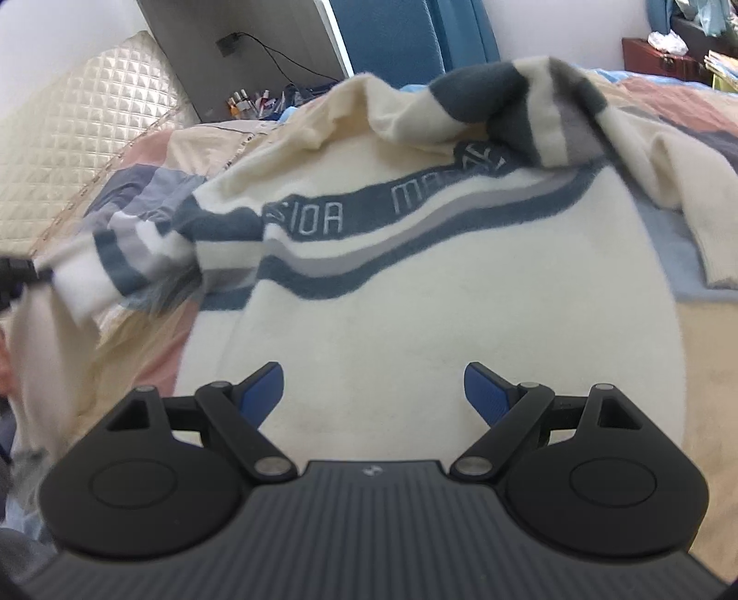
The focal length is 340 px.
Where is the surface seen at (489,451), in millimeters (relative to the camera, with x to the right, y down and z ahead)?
(23, 33, 61)

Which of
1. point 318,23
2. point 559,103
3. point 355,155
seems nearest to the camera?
point 559,103

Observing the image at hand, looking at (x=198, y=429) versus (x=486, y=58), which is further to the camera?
(x=486, y=58)

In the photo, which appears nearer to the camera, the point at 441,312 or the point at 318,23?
the point at 441,312

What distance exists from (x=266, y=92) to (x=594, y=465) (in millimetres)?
1524

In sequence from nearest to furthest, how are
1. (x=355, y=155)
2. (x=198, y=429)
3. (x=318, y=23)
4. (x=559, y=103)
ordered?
(x=198, y=429)
(x=559, y=103)
(x=355, y=155)
(x=318, y=23)

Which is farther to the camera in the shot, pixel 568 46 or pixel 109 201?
pixel 568 46

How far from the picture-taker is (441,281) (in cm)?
22.8

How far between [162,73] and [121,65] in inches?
6.72

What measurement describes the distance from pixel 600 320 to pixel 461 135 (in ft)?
0.833

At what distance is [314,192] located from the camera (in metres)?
0.396

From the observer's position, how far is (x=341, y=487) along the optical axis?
0.171 ft

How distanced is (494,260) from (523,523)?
0.197 metres

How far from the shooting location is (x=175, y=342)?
0.297m

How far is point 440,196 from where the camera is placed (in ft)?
0.999

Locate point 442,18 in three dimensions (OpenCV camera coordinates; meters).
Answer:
(0.361, -1.422, 1.380)

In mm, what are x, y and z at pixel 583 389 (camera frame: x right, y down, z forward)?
(103, 51, 142)

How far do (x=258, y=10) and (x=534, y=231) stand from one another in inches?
55.43

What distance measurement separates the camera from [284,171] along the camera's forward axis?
1.518 ft

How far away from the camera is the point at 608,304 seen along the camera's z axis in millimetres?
161

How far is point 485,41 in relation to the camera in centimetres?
146.8

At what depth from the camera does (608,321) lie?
6.14 inches

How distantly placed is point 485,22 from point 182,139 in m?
1.690
